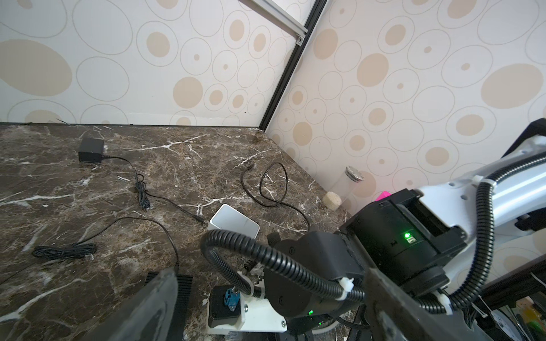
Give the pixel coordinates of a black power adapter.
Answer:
[91, 151]

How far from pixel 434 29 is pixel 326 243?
0.772 meters

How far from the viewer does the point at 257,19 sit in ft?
2.119

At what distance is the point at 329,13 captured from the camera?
2.492 ft

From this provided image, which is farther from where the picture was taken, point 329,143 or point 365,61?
point 329,143

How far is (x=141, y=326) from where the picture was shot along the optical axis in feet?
0.229

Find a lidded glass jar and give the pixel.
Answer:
[345,189]

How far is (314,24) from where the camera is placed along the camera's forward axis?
783 mm

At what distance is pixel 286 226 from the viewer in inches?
21.04

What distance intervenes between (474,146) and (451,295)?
630 mm

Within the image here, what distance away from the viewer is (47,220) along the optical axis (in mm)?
299

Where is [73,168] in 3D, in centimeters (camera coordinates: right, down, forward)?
(-38.9, -0.3, 37.9)

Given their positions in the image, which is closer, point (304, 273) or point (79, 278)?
point (304, 273)

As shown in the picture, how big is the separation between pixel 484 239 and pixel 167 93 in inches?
28.60

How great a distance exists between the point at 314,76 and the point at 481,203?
77.3cm

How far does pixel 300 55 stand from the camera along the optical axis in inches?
33.39

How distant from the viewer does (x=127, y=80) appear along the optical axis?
1.681ft

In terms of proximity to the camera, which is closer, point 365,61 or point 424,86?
point 424,86

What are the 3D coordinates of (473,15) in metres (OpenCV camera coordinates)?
(0.567, -0.403, 0.533)
